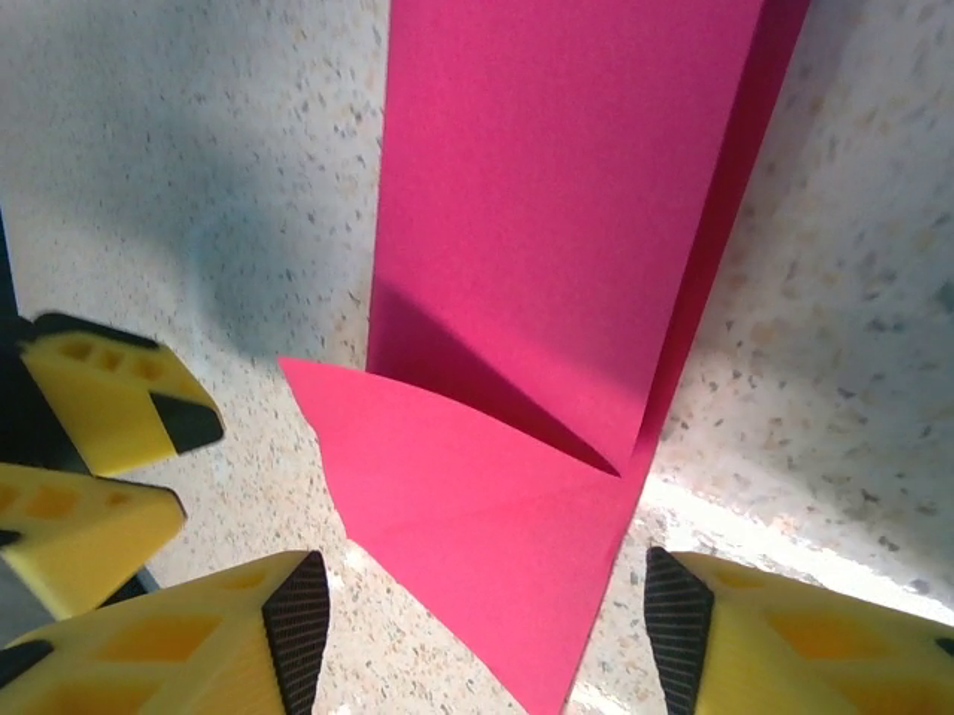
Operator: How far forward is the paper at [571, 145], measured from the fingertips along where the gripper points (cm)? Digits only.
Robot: 6.0
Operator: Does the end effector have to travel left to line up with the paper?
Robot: No.
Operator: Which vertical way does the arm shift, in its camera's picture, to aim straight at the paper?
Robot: up
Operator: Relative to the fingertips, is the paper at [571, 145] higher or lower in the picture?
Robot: Higher.
